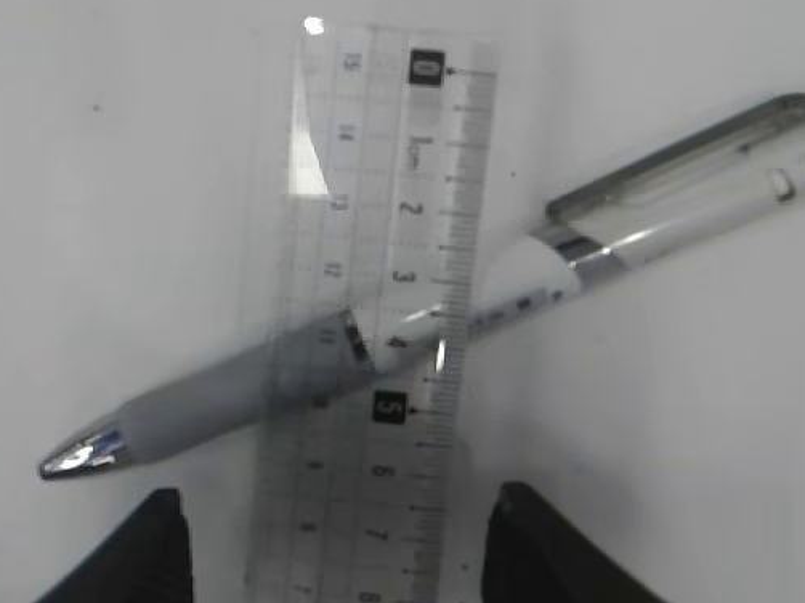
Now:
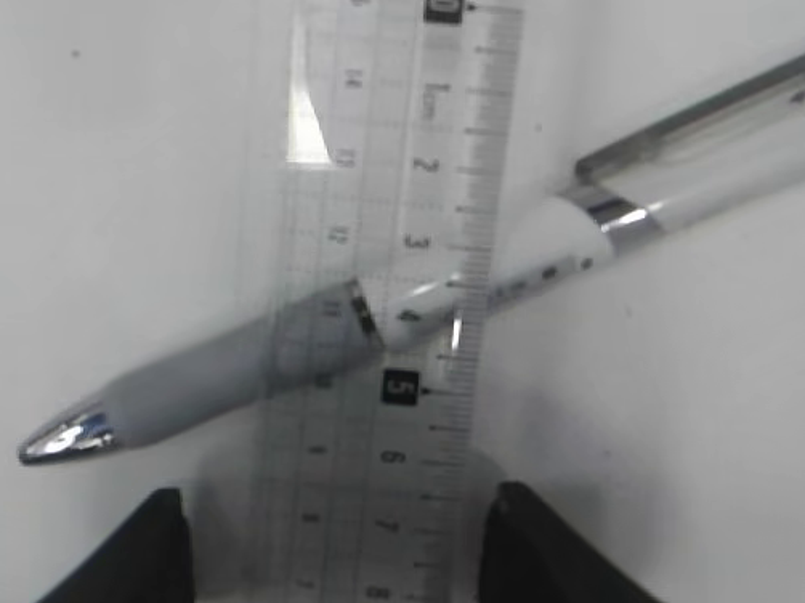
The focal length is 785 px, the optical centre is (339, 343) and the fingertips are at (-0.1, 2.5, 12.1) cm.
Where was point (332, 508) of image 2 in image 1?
[327, 518]
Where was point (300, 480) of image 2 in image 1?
[298, 493]
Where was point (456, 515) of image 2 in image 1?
[441, 525]
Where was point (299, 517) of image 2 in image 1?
[297, 526]
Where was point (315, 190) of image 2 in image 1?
[312, 229]
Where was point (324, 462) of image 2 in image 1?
[320, 476]
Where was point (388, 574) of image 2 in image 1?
[379, 580]
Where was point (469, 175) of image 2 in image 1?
[450, 217]
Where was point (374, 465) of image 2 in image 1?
[366, 479]
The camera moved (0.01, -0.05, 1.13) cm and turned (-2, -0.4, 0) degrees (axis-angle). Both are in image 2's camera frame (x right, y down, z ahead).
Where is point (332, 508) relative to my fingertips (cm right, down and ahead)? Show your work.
In image 1: (327, 518)
Lens distortion: small
With the camera's turn undone = (327, 518) rotated by (2, 0.4, 0) degrees = (333, 489)
Disparity in y = 489 - 508 = -19 px
Pixels from centre = 489 - 343 = 146 px
Depth = (focal length × move down - pixels from centre × move ahead) / disparity = (785 × (-0.05) - 146 × 1.13) / (-19) = (-39.25 - 164.98) / (-19) = -204.23 / (-19) = 10.7 cm
Right of the camera = (x - centre x) × depth / focal length = (332 - 339) × 10.7 / 785 = -0.1 cm
Down from the camera = (y - centre y) × depth / focal length = (508 - 343) × 10.7 / 785 = 2.2 cm
From the fingertips = (right, down, depth) - fingertips = (-0.1, 2.2, 10.7) - (-0.1, 2.5, 12.1) = (0.0, -0.3, -1.4) cm
Between the fingers? yes
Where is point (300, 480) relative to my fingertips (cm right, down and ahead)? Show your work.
In image 1: (298, 493)
Lens distortion: small
With the camera's turn undone = (298, 493) rotated by (2, 0.4, 0) degrees = (304, 465)
Disparity in y = 465 - 480 = -15 px
Pixels from centre = 465 - 343 = 122 px
Depth = (focal length × move down - pixels from centre × move ahead) / disparity = (785 × (-0.05) - 122 × 1.13) / (-15) = (-39.25 - 137.86) / (-15) = -177.11 / (-15) = 11.8 cm
Right of the camera = (x - centre x) × depth / focal length = (300 - 339) × 11.8 / 785 = -0.6 cm
Down from the camera = (y - centre y) × depth / focal length = (480 - 343) × 11.8 / 785 = 2.1 cm
From the fingertips = (right, down, depth) - fingertips = (-0.6, 2.1, 11.8) - (-0.1, 2.5, 12.1) = (-0.5, -0.4, -0.3) cm
Between the fingers? yes
